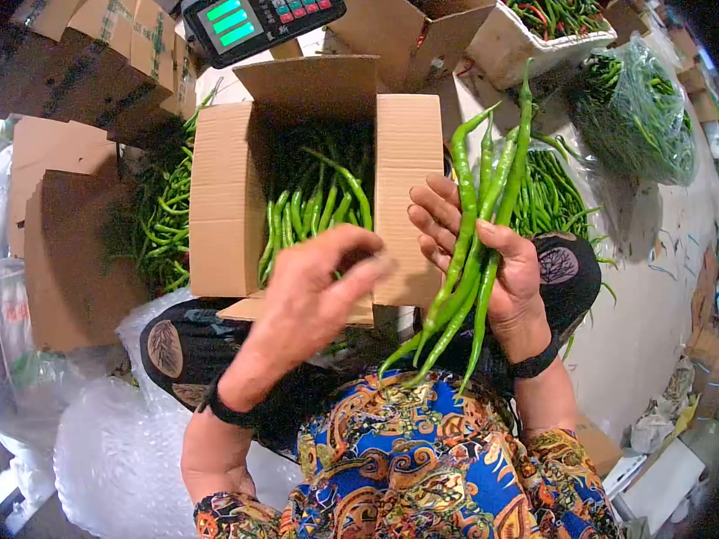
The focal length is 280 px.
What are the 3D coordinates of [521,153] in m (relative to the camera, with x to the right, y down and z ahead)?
(0.149, -0.106, 0.205)

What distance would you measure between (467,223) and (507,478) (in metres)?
0.24

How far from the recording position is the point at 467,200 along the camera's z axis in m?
0.22

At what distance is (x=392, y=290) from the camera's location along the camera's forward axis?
35.3 cm

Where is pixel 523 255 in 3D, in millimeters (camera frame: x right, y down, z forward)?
(143, -13, 209)

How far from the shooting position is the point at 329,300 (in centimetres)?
19.4

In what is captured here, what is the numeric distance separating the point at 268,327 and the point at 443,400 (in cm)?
26.4

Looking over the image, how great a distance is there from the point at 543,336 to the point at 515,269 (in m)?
0.10

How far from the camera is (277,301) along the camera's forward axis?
0.604 ft

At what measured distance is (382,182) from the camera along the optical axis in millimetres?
337

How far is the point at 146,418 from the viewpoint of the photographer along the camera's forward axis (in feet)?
1.57

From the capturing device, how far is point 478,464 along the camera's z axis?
0.20m

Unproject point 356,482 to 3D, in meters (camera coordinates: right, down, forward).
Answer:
(0.000, 0.216, 0.217)

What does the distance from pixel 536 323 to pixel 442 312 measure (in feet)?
0.37

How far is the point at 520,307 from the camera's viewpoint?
0.24 m

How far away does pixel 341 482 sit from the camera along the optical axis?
22.2 centimetres
